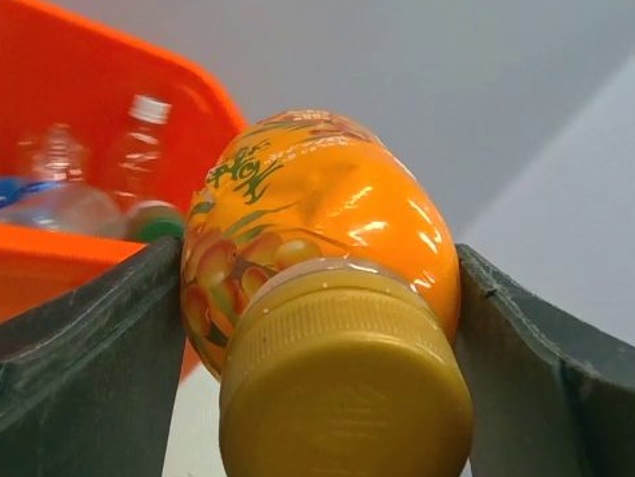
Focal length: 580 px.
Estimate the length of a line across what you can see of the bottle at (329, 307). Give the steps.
True span: about 5.7 cm
Endpoints: (185, 322), (459, 295)
Span in pixels = sqrt((459 - 185)^2 + (322 - 295)^2) = 275 px
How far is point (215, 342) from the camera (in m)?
0.114
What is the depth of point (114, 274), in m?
0.116
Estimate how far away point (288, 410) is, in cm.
8.0
